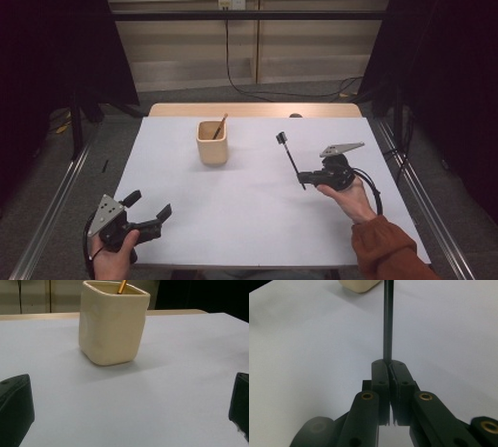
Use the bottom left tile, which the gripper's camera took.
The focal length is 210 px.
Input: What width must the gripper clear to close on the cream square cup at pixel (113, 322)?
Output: 0.096 metres
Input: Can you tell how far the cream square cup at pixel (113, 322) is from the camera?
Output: 0.279 metres
